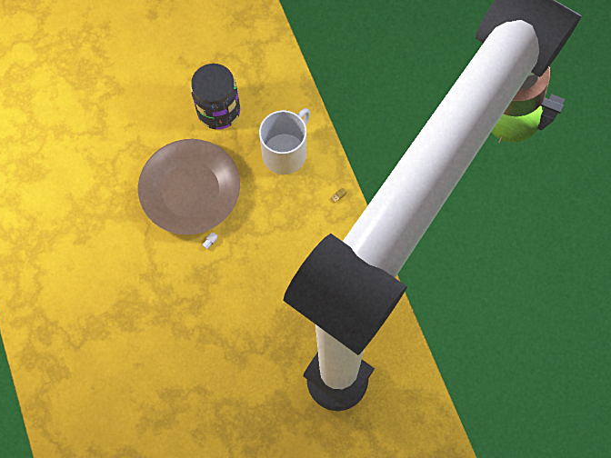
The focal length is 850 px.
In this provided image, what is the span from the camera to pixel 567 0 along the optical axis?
2779 mm

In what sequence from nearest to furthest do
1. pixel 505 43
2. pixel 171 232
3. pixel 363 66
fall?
pixel 505 43 < pixel 171 232 < pixel 363 66

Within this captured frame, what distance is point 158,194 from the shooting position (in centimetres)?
165.0

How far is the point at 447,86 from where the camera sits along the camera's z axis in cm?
268.4

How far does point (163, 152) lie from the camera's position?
1663mm

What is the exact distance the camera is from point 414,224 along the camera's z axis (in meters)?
0.860

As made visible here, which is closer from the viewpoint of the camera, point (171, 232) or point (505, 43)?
point (505, 43)

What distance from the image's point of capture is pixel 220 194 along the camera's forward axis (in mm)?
1651

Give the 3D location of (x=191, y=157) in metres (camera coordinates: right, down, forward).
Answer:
(-0.226, -0.141, 1.673)

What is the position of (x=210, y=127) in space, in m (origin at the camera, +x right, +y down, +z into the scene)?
(-0.190, -0.203, 1.692)

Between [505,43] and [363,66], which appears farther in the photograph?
[363,66]

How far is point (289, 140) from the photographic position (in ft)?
5.538

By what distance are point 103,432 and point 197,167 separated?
1.751 feet

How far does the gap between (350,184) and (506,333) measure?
0.990 meters

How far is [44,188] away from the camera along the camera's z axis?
5.453 feet

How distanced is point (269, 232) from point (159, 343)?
29.6 cm

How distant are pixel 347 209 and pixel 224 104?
1.022 feet

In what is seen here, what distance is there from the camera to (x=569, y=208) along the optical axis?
8.380 feet

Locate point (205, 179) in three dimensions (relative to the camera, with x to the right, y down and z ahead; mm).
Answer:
(-196, -97, 1662)

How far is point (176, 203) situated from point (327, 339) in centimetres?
77.1

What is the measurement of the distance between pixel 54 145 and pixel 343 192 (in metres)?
0.589

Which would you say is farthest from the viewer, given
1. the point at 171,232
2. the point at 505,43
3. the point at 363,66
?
the point at 363,66
